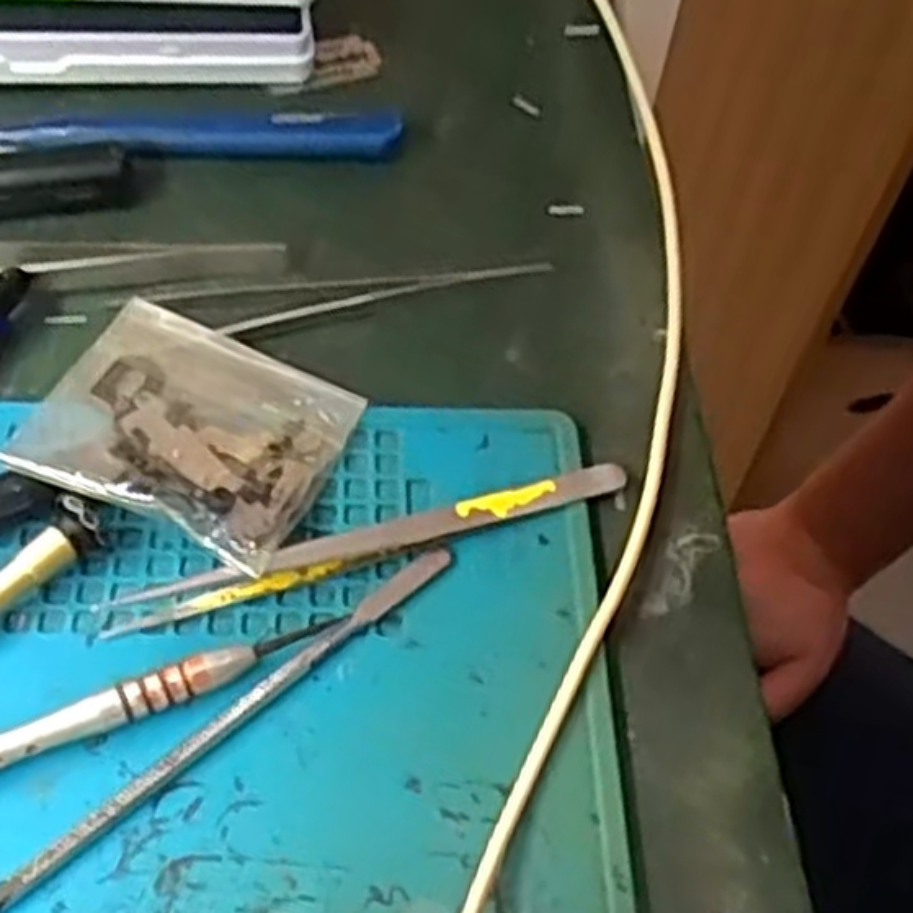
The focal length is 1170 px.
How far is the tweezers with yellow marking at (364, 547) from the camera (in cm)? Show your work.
Edges: (108, 622), (624, 470)
True size ≈ 13.1 cm
Size in pixels = √((624 - 108)² + (622 - 470)²) = 538 px
Distance = focal length · true size / size in pixels = 1170 · 13.1 / 538 = 28.5 cm
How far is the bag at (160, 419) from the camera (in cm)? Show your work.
Edges: (62, 378), (320, 494)
True size ≈ 7.1 cm
Size in pixels = √((320 - 62)² + (494 - 378)²) = 283 px
Distance = focal length · true size / size in pixels = 1170 · 7.1 / 283 = 29.4 cm
